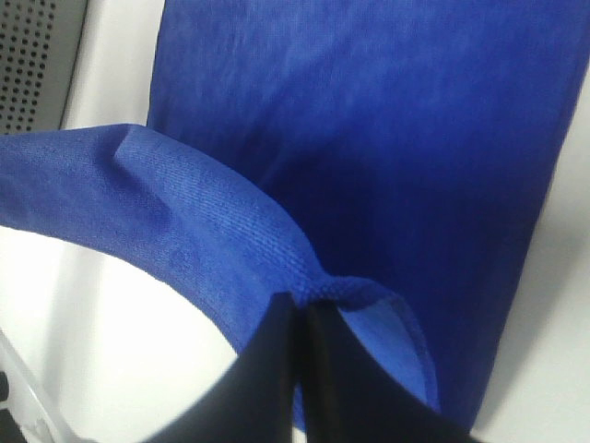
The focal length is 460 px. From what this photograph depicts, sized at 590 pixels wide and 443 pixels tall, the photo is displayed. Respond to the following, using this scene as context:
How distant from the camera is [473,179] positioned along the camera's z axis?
22.1 centimetres

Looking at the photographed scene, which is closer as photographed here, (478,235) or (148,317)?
(478,235)

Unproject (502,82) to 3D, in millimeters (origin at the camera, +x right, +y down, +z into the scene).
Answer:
(94, -56, 210)

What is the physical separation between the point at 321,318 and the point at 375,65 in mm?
183

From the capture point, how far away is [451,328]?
0.769ft

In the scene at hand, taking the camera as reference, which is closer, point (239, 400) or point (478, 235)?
point (239, 400)

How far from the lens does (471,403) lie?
0.769 ft

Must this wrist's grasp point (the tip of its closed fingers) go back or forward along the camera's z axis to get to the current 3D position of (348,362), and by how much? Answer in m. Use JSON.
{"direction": "back", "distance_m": 0.038}

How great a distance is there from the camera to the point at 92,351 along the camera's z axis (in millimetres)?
500

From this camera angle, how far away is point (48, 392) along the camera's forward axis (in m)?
0.591

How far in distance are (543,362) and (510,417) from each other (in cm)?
3.5

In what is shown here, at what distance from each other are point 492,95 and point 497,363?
0.420ft

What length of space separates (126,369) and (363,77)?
0.370 m

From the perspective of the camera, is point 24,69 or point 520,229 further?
point 24,69

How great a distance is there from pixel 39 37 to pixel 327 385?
19.03 inches

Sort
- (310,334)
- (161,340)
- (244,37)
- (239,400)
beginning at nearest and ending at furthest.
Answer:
(239,400) < (310,334) < (244,37) < (161,340)

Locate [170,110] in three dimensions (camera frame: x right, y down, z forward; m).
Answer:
(-0.097, -0.074, 0.358)

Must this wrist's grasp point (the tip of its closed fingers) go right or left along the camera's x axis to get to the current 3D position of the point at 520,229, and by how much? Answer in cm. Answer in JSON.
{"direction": "right", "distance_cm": 10.2}

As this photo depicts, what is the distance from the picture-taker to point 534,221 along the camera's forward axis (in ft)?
0.684

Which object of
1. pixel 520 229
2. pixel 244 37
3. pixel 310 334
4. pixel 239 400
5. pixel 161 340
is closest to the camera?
pixel 239 400

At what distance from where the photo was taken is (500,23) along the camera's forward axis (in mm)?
209

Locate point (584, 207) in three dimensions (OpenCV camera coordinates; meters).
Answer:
(0.123, 0.001, 0.197)

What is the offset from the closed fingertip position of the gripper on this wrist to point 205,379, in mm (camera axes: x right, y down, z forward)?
(-74, 111, 260)

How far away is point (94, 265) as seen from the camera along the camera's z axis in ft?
1.575

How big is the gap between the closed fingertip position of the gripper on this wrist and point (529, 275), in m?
0.143

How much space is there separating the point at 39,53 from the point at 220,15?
0.792 feet

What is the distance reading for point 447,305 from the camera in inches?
9.20
